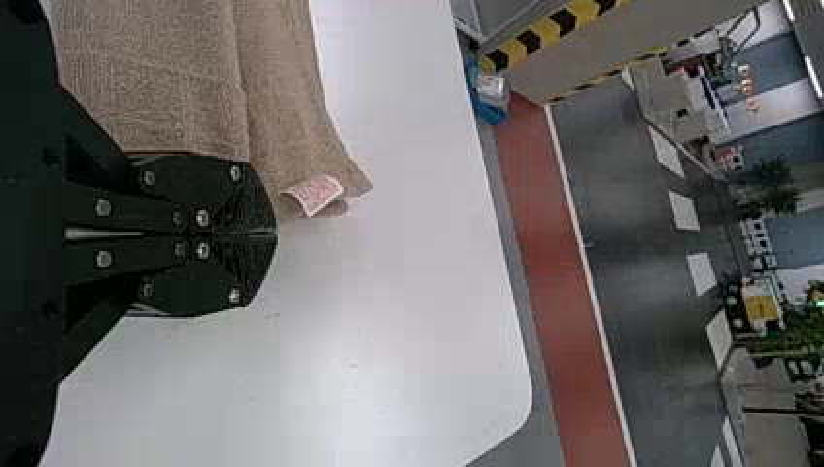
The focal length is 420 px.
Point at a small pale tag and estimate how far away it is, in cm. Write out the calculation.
Pixel: (319, 189)
Opposite edges: (306, 180), (325, 207)
Span in pixels = √((325 - 306)² + (207 - 180)²) = 33 px
Actual span ≈ 2.0 cm
Distance from the camera = focal length × actual span / span in pixels = 420 × 2.0 / 33 = 25.5 cm
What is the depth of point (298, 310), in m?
0.25
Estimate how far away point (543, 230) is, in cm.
251.8
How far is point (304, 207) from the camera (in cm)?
25.1
